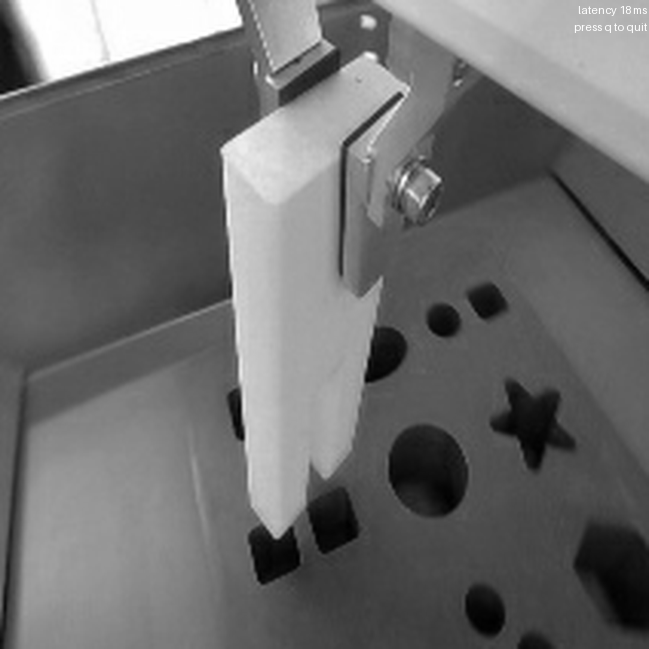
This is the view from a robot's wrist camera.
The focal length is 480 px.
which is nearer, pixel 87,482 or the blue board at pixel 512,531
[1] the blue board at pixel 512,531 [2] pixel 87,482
[1]
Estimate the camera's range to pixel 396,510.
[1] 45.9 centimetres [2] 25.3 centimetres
[2]
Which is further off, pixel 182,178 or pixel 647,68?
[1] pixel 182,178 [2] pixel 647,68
[1]
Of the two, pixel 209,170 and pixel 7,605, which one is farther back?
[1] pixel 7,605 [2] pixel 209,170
[2]
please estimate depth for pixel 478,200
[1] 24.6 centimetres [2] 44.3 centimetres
[2]
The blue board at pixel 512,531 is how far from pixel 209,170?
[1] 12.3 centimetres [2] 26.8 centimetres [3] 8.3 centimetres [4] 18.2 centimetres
[2]
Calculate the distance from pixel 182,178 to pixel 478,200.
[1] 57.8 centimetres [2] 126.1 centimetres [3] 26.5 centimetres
[3]
